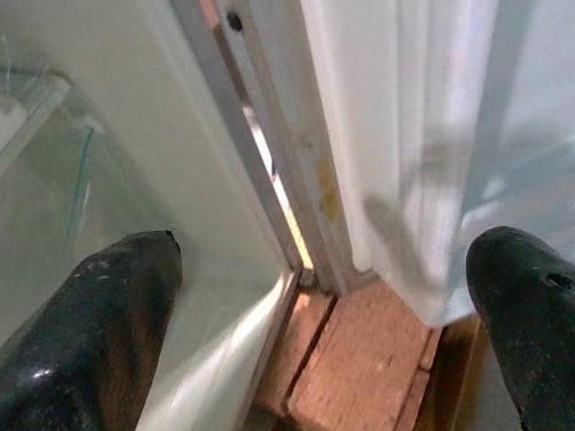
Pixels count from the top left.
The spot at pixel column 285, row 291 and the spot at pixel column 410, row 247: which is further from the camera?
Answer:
the spot at pixel column 285, row 291
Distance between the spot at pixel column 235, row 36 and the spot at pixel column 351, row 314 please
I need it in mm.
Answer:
297 millimeters
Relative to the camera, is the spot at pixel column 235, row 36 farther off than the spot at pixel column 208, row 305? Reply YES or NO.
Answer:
NO
